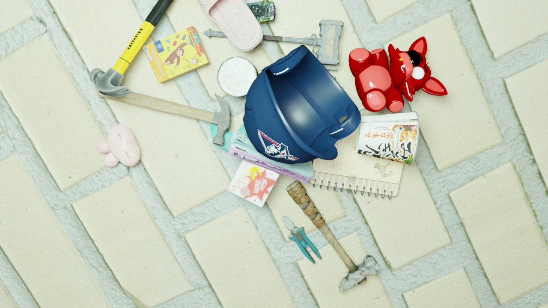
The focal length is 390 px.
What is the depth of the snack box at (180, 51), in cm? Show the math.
Opposite edges: (150, 65), (202, 43)
Actual size across the line of sight ≈ 13.2 cm
Apparent size = √((202 − 150)² + (65 − 43)²) = 56 px
Distance = focal length × actual size ÷ apparent size = 390 × 13.2 ÷ 56 = 91.9 cm
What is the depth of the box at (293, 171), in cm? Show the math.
Opposite edges: (229, 140), (313, 175)
Actual size across the line of sight ≈ 21.5 cm
Apparent size = √((313 − 229)² + (175 − 140)²) = 91 px
Distance = focal length × actual size ÷ apparent size = 390 × 21.5 ÷ 91 = 92.1 cm
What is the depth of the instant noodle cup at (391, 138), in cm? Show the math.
Opposite edges: (356, 138), (417, 138)
Actual size across the line of sight ≈ 14.0 cm
Apparent size = 417 − 356 = 61 px
Distance = focal length × actual size ÷ apparent size = 390 × 14.0 ÷ 61 = 89.5 cm
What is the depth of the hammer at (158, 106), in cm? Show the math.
Opposite edges: (98, 91), (223, 143)
Actual size across the line of sight ≈ 32.8 cm
Apparent size = √((223 − 98)² + (143 − 91)²) = 135 px
Distance = focal length × actual size ÷ apparent size = 390 × 32.8 ÷ 135 = 94.8 cm
